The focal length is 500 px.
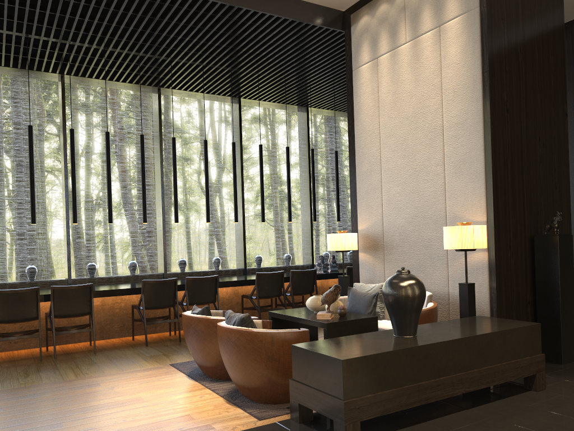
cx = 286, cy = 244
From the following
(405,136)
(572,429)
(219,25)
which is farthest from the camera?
(219,25)

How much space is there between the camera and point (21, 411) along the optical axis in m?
3.81

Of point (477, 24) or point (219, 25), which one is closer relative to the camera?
point (477, 24)

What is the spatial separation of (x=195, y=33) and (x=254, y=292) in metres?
3.85

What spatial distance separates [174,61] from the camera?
7246mm

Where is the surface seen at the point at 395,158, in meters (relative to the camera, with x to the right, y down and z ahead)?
(1.25, -0.99, 5.70)

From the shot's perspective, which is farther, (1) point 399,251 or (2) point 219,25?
(2) point 219,25

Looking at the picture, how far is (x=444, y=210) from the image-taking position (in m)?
5.10

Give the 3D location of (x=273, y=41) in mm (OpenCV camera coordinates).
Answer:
(-188, -2780, 6799)

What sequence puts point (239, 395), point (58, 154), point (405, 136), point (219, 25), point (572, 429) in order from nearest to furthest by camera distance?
point (572, 429) < point (239, 395) < point (405, 136) < point (219, 25) < point (58, 154)

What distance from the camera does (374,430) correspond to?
3.16 meters

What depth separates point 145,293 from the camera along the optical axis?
6.29 meters

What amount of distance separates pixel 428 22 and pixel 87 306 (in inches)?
197

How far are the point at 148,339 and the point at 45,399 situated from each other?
2583mm

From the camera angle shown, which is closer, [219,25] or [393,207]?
[393,207]

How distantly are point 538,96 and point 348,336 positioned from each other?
10.8 ft

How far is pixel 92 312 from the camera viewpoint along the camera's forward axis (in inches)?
233

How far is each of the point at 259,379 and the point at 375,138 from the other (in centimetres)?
348

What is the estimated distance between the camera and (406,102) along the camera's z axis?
18.1ft

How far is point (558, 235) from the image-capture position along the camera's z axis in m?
4.60

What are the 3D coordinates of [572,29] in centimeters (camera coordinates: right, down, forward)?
(397, -299, 689)

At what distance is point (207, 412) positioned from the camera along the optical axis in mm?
3634

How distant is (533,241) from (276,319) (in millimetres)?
2672
